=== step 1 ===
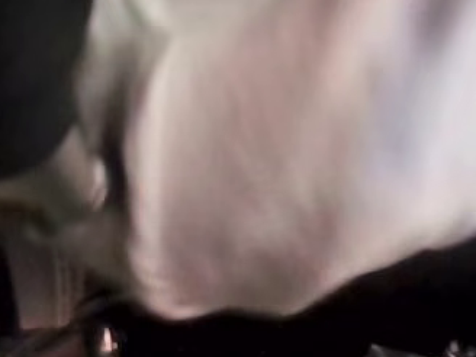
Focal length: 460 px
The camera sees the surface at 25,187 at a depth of 9.7 centimeters.
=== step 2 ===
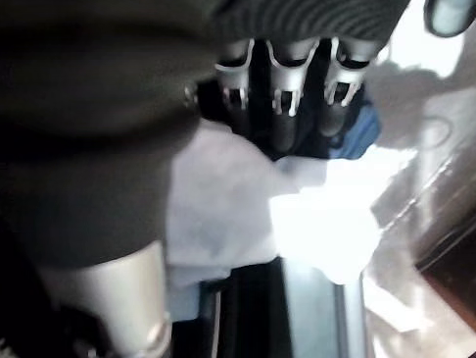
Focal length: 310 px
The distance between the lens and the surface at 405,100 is 54.7 centimeters.
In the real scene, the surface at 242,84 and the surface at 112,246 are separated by 8.4 centimeters, point to point.
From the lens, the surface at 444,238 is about 59.4 centimeters away.
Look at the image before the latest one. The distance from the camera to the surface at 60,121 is 8.9 centimeters.
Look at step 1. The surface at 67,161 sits 9.6 centimeters from the camera.
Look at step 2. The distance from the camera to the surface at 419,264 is 61.5 centimeters.
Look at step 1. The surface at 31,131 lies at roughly 8.6 centimeters from the camera.
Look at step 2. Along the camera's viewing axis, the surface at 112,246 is 6.5 centimeters out.
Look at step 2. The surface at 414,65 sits 53.2 centimeters from the camera.
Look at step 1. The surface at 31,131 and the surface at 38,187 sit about 1.7 centimeters from each other.
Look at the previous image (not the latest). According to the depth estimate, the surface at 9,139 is 8.5 centimeters from the camera.
